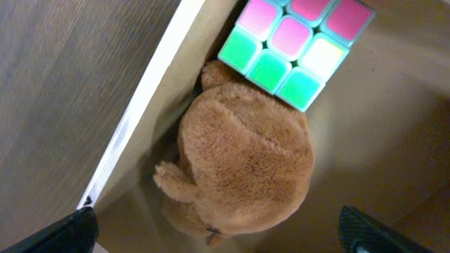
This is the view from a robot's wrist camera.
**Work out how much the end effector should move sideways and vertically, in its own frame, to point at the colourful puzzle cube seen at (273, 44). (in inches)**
The in-plane displacement from the gripper axis to the colourful puzzle cube seen at (273, 44) amounts to 1.3 inches to the right and 2.4 inches up.

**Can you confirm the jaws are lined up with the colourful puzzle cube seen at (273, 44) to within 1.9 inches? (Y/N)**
N

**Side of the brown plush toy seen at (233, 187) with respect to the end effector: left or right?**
In the photo, the brown plush toy seen at (233, 187) is found to the right of the gripper.

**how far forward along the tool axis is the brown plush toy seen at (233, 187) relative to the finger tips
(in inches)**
The gripper's remaining advance to be level with the brown plush toy seen at (233, 187) is 1.0 inches.

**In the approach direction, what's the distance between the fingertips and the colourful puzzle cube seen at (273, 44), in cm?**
Along the tool axis, the colourful puzzle cube seen at (273, 44) sits beyond the tool tip by 6.1 centimeters.

